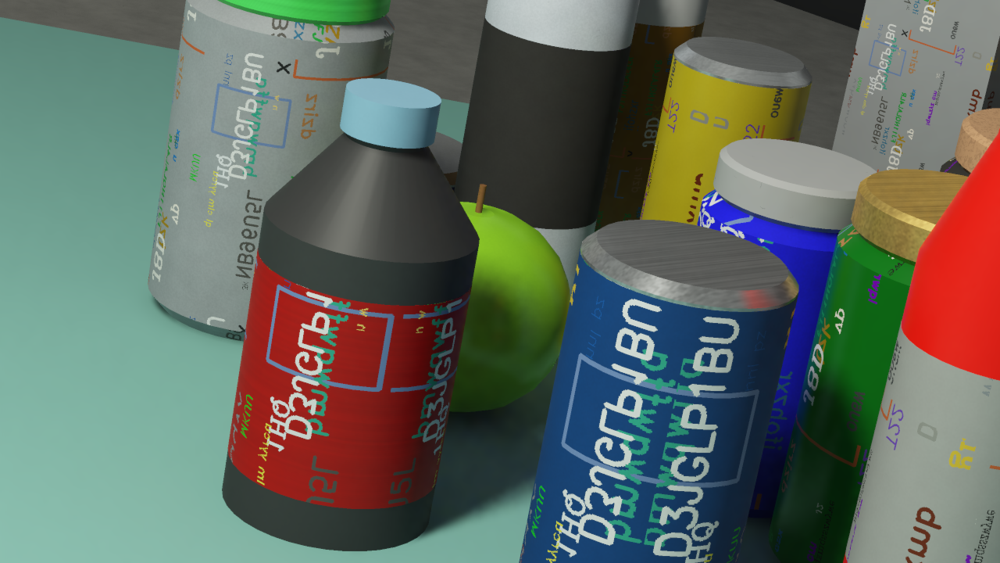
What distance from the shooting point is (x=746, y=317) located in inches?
28.40

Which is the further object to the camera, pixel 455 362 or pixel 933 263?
pixel 455 362

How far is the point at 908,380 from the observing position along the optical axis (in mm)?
727

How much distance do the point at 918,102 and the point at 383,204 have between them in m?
0.259

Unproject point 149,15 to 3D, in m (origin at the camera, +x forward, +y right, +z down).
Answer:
(3.830, -0.534, -0.406)

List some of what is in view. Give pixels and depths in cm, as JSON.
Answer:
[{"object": "bottle", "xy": [353, 334], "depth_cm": 77.1}]

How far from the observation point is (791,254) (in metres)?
0.838

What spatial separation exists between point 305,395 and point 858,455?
17.7cm

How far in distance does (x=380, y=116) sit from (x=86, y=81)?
49.5cm

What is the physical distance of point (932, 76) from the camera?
93.2cm

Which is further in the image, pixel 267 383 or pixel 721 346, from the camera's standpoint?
pixel 267 383

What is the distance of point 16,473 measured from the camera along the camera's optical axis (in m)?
0.809

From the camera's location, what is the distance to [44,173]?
1091 millimetres

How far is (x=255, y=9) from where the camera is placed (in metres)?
0.905

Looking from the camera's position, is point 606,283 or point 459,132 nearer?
point 606,283

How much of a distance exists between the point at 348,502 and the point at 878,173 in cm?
20.3

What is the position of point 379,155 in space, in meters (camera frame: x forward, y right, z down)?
(0.773, -0.037, -0.039)

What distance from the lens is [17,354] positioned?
900mm
